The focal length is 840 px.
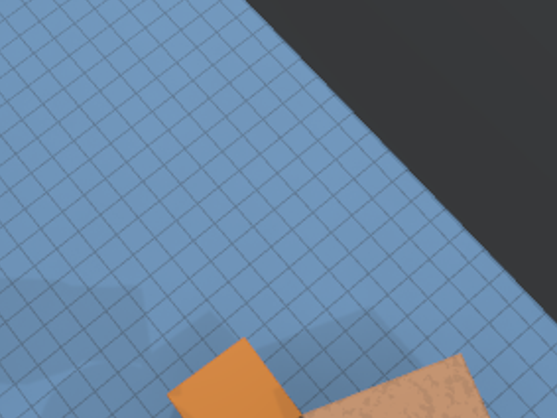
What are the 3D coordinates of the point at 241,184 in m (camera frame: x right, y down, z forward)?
(-0.016, -0.010, 0.351)

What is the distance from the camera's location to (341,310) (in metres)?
0.335

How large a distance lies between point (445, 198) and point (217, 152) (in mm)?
637

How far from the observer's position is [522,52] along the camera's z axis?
2.122ft

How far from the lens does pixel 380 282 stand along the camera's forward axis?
339 millimetres

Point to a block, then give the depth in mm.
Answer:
(235,407), 290 mm

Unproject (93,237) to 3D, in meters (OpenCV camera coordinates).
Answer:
(-0.077, 0.012, 0.344)

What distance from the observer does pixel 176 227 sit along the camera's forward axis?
345 mm

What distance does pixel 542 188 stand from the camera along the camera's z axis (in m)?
0.761

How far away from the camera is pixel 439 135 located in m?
0.859

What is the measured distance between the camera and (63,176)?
0.352 m

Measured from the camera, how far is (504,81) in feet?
2.278
